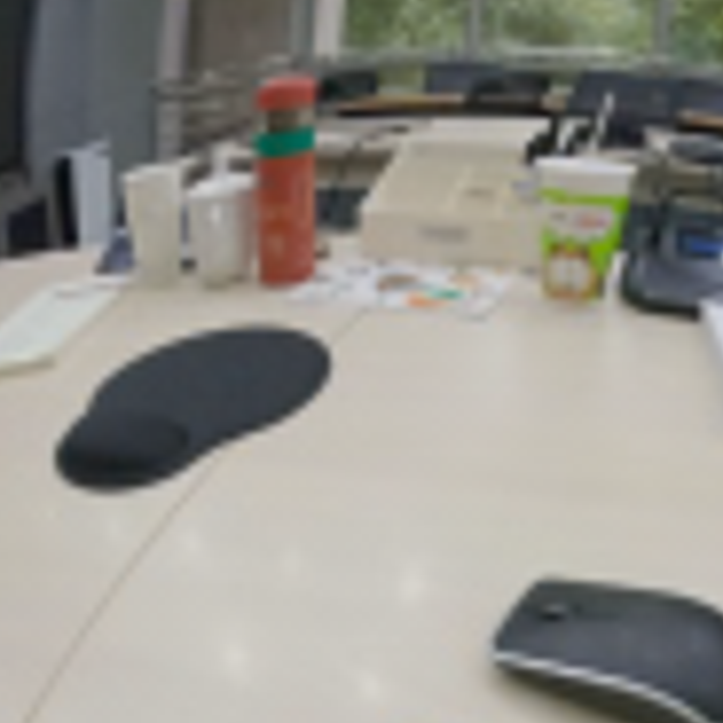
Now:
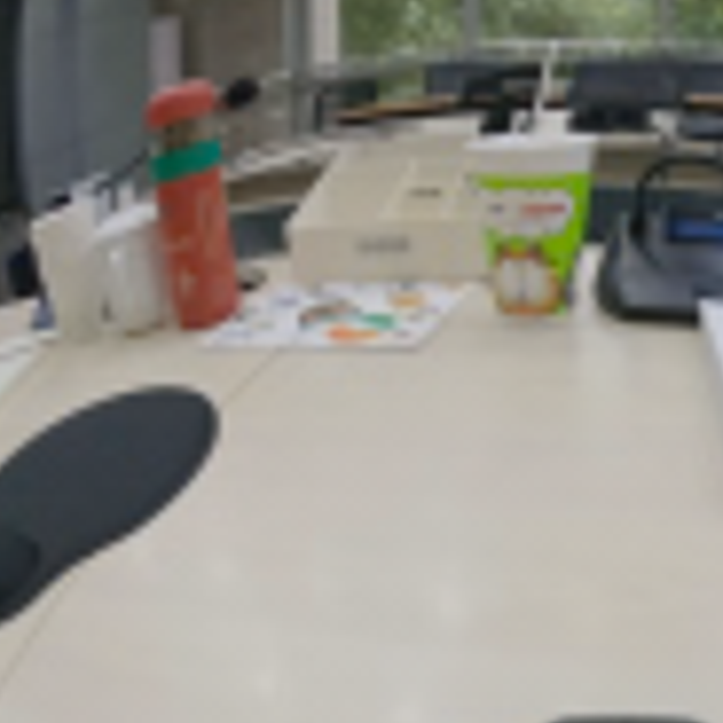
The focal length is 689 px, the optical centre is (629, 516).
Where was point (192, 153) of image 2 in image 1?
[294, 136]
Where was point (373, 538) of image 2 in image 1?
[480, 436]
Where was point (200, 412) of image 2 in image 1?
[311, 346]
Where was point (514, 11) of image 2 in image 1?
[509, 12]
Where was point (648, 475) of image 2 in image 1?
[669, 413]
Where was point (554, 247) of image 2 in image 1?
[596, 251]
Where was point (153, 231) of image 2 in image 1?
[247, 198]
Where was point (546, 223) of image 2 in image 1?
[593, 232]
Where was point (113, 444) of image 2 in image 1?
[234, 364]
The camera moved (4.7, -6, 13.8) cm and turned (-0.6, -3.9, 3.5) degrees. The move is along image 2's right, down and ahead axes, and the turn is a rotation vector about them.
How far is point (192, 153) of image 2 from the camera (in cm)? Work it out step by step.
Match in image 1: (294, 136)
Lens distortion: too large to triangulate
Estimated depth ≈ 41.7 cm
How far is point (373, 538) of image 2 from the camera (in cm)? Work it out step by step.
Match in image 1: (480, 436)
Lens distortion: too large to triangulate
Estimated depth ≈ 29.2 cm
